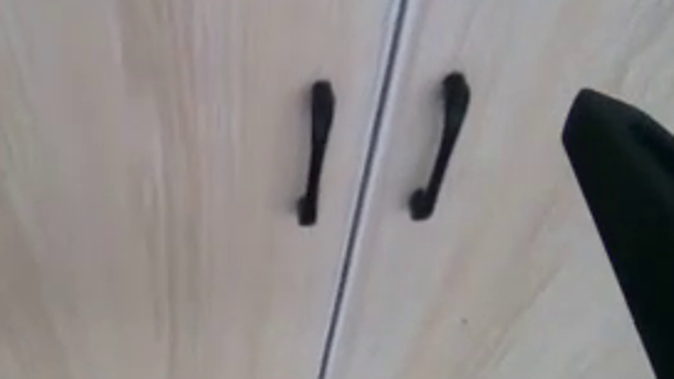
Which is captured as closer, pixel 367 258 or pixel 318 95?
pixel 318 95

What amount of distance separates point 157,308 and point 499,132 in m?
0.321

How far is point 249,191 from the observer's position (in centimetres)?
55.5

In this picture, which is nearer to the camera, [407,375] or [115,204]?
[115,204]

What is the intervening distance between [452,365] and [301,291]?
0.252 meters

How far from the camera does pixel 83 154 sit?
491 millimetres

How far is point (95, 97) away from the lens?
0.446m

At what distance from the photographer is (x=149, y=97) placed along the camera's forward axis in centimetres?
45.4

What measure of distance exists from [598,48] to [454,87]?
0.274ft

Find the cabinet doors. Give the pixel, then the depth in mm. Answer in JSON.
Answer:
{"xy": [152, 204], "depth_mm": 549}

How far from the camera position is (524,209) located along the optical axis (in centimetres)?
63.7

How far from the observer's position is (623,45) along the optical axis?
0.493m

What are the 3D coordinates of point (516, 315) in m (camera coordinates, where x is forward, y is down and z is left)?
(0.793, 0.115, -0.160)

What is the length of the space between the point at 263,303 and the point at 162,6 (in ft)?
1.186

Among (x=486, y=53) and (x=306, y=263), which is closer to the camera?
(x=486, y=53)

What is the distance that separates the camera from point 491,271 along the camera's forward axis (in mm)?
710

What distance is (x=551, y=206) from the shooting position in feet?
2.107

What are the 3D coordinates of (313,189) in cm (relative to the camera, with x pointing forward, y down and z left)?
(54.2, 0.0, 1.7)
